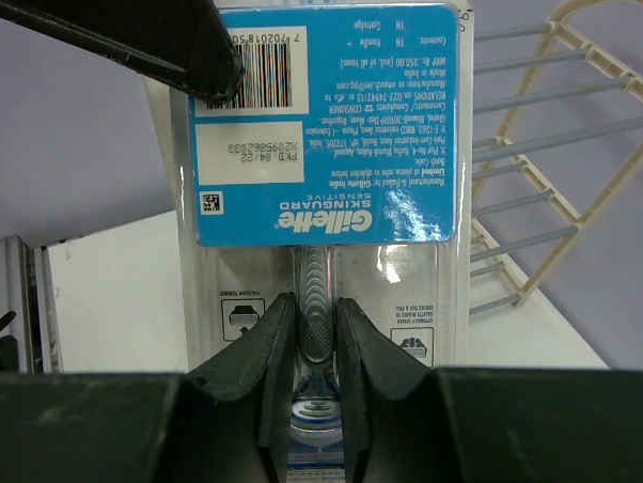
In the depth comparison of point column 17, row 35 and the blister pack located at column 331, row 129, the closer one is the blister pack located at column 331, row 129.
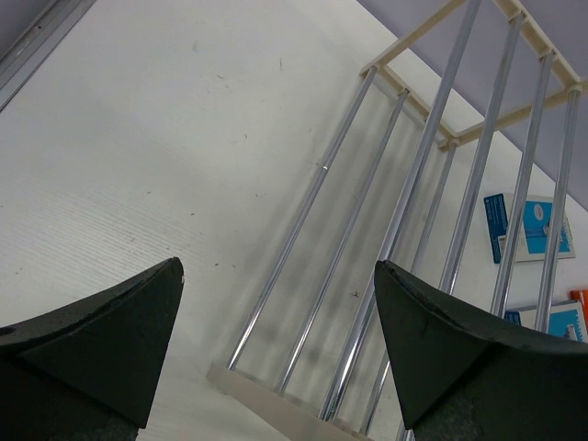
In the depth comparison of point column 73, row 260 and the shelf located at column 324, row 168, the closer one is point column 73, row 260.
